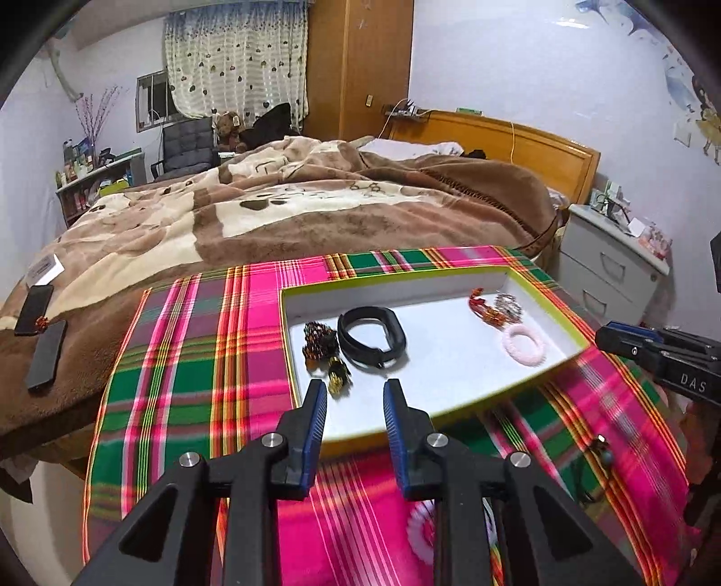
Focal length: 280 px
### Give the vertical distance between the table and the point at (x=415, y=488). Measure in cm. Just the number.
10

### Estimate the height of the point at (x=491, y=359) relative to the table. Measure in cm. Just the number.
0

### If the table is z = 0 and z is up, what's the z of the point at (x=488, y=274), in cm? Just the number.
2

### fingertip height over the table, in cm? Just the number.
7

